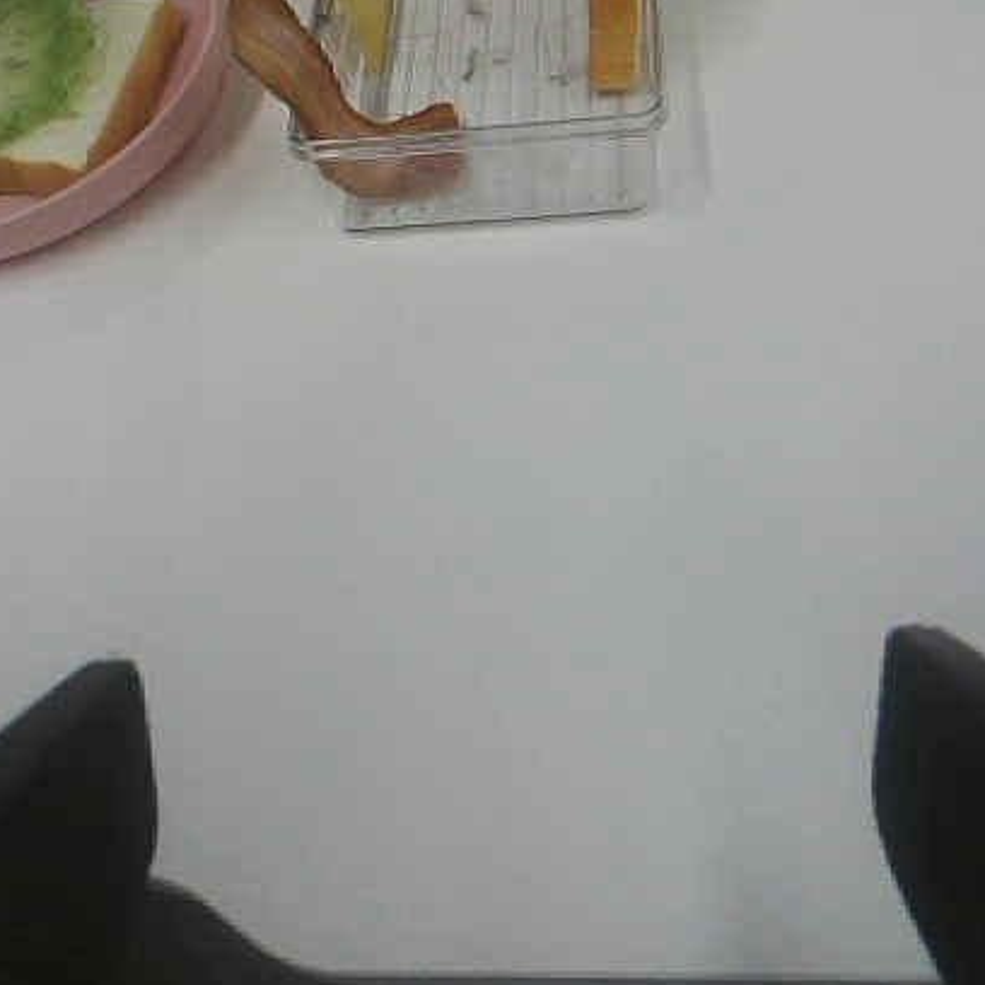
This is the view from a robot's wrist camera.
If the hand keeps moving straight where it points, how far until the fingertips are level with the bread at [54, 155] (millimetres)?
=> 378 millimetres
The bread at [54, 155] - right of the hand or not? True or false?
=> false
